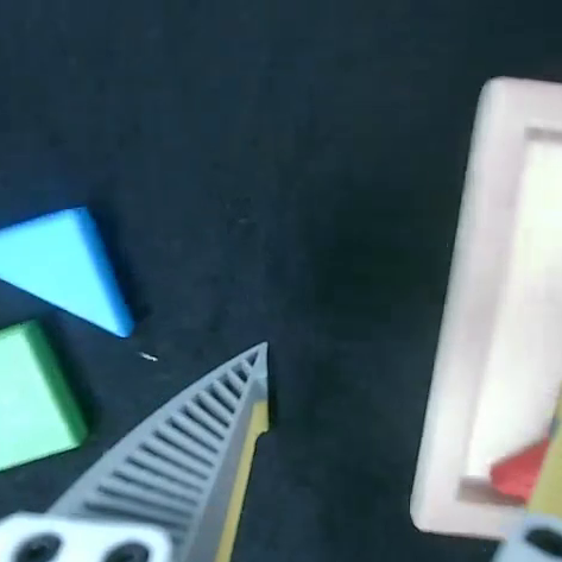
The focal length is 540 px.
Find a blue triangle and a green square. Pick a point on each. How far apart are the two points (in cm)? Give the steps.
Blue triangle: at (46, 267), depth ≈ 13.3 cm
Green square: at (1, 398), depth ≈ 14.0 cm
Gap across the image ≈ 3.7 cm
Depth gap = 14.0 - 13.3 = 0.7 cm
Total distance = √(gap across the image² + depth gap²) = √(3.7² + 0.7²) = 3.8 cm
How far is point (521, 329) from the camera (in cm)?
14.1
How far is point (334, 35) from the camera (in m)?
0.13
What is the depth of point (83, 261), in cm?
13.3
